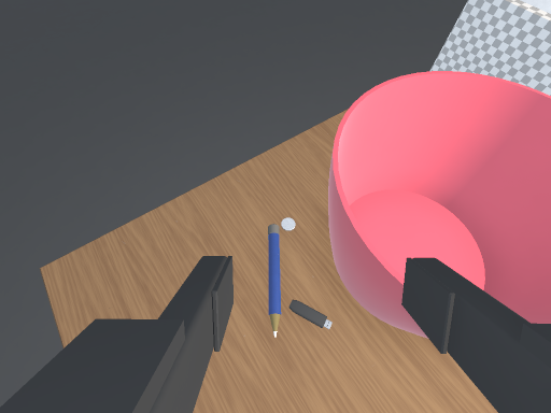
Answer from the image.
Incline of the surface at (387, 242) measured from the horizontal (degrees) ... 0
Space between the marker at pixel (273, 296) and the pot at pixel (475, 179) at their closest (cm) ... 6.1
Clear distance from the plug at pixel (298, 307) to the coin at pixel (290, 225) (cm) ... 8.6
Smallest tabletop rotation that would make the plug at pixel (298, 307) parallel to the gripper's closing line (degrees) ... 28
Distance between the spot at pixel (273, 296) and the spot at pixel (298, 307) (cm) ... 2.9
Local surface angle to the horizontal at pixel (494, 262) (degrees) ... 75
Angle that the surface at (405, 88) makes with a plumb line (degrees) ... 5
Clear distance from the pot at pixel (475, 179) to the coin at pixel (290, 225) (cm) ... 4.7
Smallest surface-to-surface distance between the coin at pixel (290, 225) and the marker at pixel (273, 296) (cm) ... 0.6
